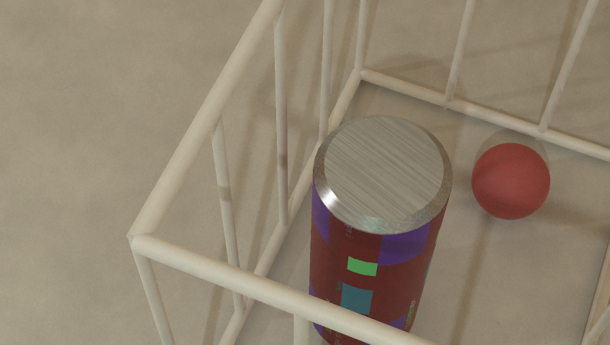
Input: distance camera the can seen at x=376, y=218
In millimetres, please.
Output: 339 mm
Input: Tell me how far into the scene the ball seen at x=511, y=181 sits, measured from the camera. In millimetres, please.
Output: 462 mm
Input: How far is the surface at x=550, y=142 from where the picture was taken (millimetres)?
Output: 514 mm
Input: Which is closer to where the photo was taken from, the surface at x=358, y=176 or the surface at x=162, y=275?
Output: The surface at x=358, y=176
Input: What is the distance between the can seen at x=376, y=218 and the ball seen at x=511, y=181, measured point to point (millimetres)?
Output: 145 mm
